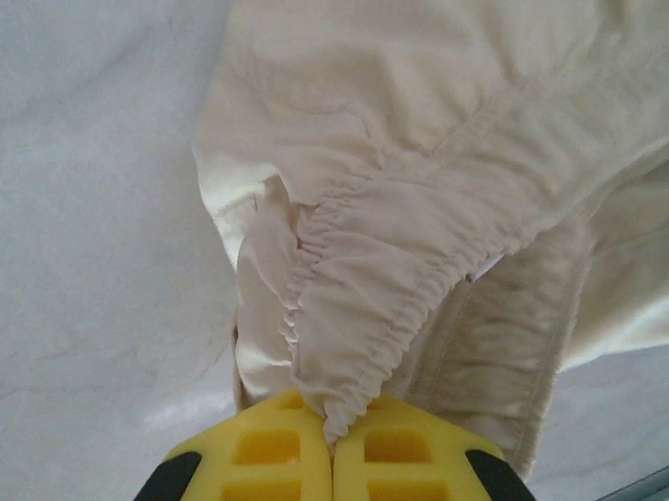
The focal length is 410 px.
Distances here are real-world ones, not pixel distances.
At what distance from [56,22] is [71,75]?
0.022 meters

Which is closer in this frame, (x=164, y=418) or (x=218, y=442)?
(x=218, y=442)

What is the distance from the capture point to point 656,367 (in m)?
0.350

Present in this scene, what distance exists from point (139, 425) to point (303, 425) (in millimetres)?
190

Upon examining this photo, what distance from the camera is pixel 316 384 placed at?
75mm

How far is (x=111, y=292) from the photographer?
20.5cm

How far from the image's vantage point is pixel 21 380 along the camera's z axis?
199 mm

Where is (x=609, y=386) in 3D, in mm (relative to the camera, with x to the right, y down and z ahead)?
(232, 112, 335)

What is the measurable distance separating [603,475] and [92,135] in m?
0.460

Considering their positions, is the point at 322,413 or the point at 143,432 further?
the point at 143,432

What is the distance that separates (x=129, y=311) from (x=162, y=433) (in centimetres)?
7.3

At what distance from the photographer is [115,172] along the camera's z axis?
0.641 ft

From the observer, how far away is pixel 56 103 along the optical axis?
0.183 metres

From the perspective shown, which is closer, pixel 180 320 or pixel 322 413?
pixel 322 413

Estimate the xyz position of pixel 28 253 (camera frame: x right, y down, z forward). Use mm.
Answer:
(-141, 1, 190)

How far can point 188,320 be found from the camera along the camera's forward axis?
0.719 ft

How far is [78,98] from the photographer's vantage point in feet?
0.609
